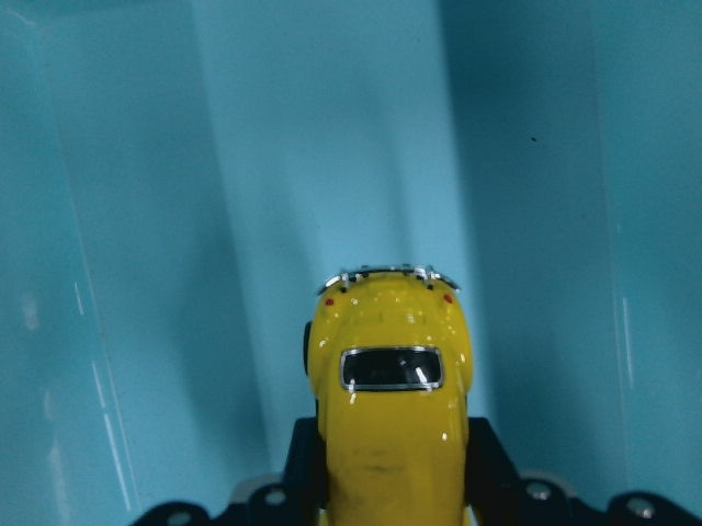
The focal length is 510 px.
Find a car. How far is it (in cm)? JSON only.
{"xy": [388, 353], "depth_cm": 12.9}
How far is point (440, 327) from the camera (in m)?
0.134
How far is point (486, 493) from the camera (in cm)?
12.6
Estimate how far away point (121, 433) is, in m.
0.219
